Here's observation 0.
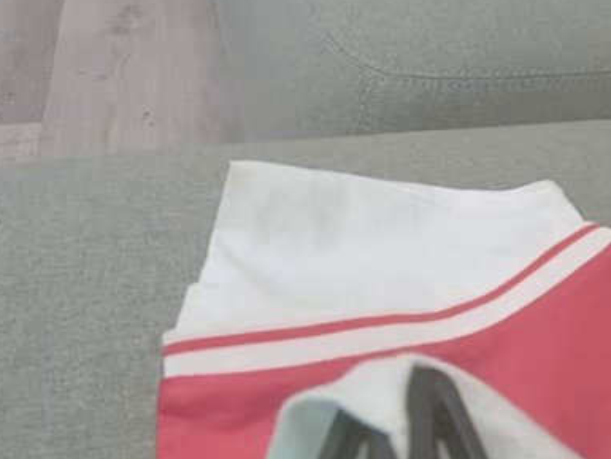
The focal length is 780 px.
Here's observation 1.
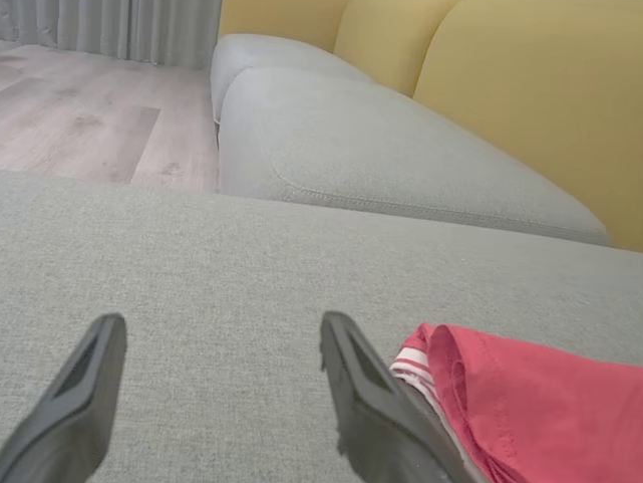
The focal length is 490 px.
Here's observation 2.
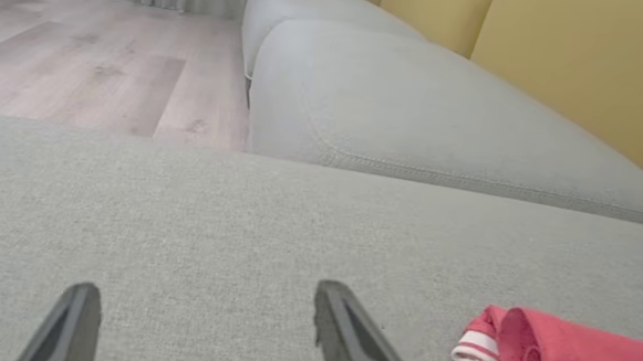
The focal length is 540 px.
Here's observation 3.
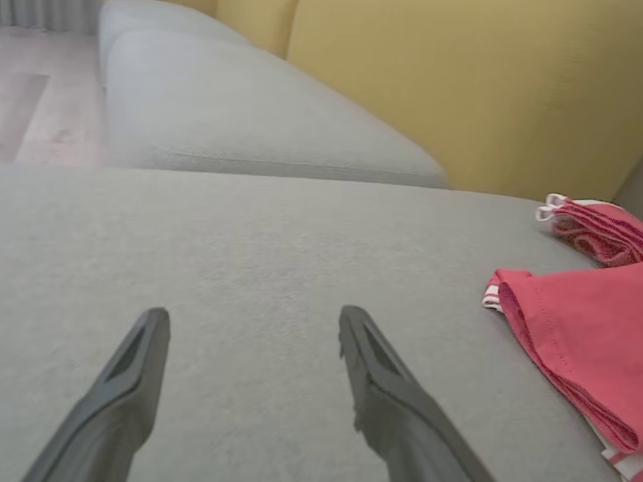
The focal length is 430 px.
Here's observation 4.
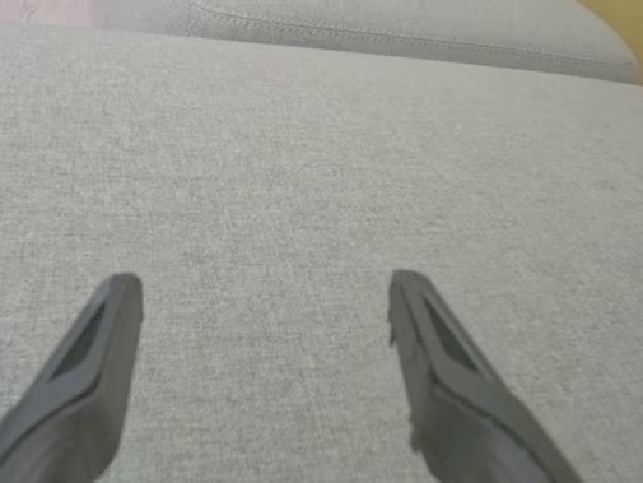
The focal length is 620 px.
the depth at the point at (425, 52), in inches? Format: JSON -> {"estimate_in": 23.8}
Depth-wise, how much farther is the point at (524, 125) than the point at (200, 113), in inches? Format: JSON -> {"estimate_in": 2.8}
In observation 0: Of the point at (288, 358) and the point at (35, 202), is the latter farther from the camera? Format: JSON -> {"estimate": true}
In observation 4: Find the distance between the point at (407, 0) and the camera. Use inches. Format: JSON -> {"estimate_in": 24.4}
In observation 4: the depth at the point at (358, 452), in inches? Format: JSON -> {"estimate_in": 6.6}
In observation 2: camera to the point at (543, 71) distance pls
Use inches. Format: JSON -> {"estimate_in": 54.5}
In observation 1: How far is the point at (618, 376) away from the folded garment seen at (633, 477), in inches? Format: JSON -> {"estimate_in": 2.1}
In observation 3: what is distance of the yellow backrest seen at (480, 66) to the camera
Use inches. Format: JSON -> {"estimate_in": 32.7}
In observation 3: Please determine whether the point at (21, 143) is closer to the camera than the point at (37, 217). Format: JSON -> {"estimate": false}
